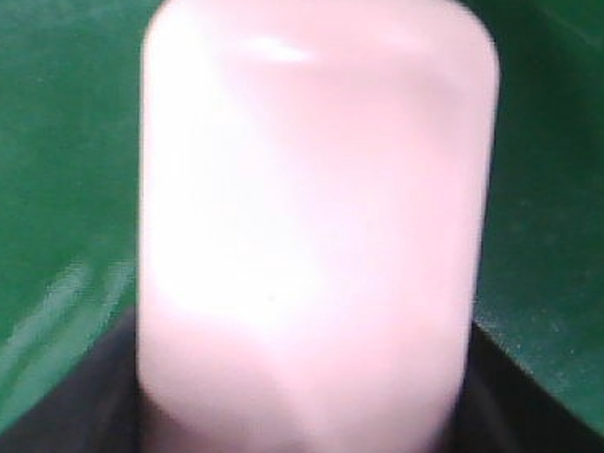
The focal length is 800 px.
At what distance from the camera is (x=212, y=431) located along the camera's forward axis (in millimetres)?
84

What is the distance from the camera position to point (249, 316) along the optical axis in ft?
0.316

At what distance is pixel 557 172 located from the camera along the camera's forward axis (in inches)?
7.32

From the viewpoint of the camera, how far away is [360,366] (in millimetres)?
98

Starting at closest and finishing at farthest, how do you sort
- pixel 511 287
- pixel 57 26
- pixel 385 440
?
1. pixel 385 440
2. pixel 57 26
3. pixel 511 287

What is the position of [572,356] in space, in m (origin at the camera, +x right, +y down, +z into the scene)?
(0.069, 0.033, 0.208)

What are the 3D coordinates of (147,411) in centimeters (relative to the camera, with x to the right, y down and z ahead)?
(-2.0, 2.4, 10.5)

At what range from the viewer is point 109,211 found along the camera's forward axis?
0.196 m

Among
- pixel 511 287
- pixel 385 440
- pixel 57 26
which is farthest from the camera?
pixel 511 287

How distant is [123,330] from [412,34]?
0.055 meters

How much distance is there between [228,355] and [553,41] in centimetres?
11.2

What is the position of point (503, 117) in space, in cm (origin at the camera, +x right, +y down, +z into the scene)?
(4.6, -2.5, 18.1)

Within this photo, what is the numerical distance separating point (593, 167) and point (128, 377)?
0.412ft

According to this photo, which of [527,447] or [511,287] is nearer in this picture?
[527,447]

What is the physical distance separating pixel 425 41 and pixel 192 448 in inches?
2.03

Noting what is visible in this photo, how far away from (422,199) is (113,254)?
4.83 inches

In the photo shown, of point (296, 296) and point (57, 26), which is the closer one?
point (296, 296)

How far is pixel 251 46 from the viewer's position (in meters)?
0.091

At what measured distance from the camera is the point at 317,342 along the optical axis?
0.318 feet

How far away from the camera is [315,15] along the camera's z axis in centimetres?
9.2

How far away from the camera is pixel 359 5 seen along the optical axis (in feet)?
0.303

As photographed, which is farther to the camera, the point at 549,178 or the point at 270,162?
the point at 549,178
